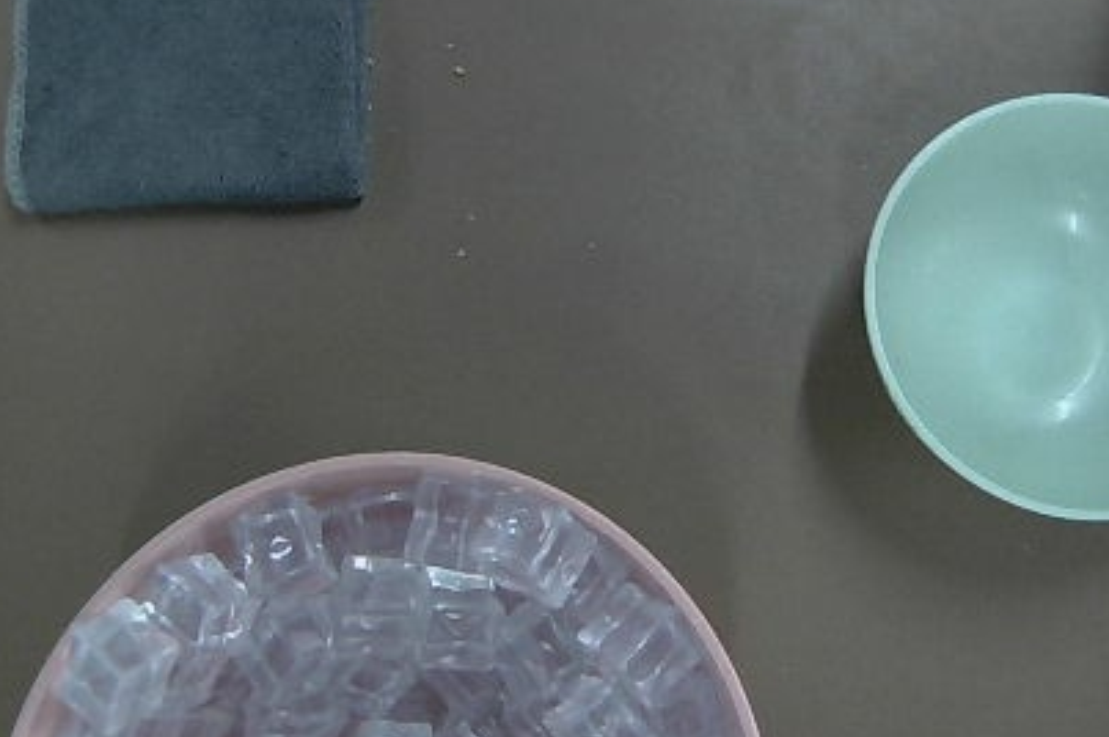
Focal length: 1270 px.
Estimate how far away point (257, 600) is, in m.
0.351
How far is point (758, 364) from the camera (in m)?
0.445
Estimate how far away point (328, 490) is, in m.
0.346
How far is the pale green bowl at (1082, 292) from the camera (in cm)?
40.1
